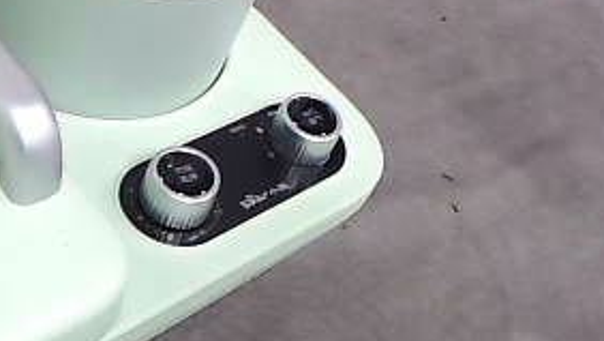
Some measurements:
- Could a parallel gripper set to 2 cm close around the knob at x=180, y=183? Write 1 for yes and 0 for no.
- 0
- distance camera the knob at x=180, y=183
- Around 0.43 m.
